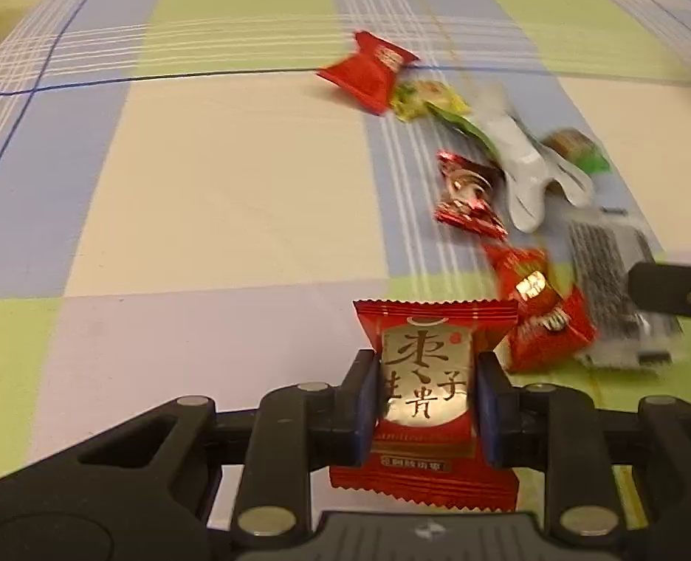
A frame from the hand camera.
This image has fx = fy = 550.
- How far away from the viewer does the surface at <80, 64> sit?
- 341 mm
- Need depth of the surface at <540, 421> from the camera.
- 97 mm
- Need depth of the surface at <408, 162> from the camera.
- 289 mm
- quick q: the surface at <164, 123> under 190 mm from the cam?
- Nope
- The surface at <535, 26> — depth?
- 408 mm
